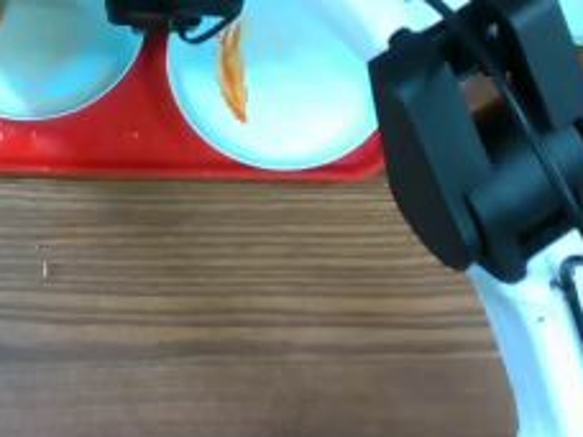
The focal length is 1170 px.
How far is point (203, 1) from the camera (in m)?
0.846
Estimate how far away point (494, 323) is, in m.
0.639
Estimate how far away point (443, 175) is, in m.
0.536
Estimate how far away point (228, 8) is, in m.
0.855
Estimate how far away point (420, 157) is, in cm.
54.2
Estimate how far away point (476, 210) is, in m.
0.550
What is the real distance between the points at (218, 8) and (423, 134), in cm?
34.3
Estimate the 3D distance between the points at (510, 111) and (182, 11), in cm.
32.1
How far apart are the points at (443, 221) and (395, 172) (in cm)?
3.8
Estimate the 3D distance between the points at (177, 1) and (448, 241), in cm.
32.5
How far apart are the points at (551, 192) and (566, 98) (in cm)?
4.6
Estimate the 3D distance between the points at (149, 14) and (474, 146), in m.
0.350
